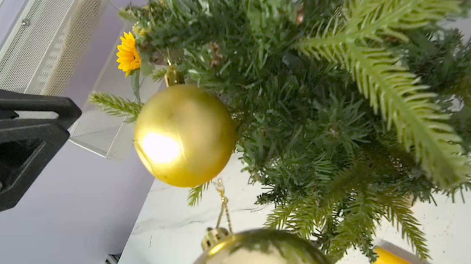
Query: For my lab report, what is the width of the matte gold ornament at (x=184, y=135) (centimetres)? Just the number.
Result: 5.6
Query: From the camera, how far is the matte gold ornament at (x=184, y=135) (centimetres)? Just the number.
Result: 15.5
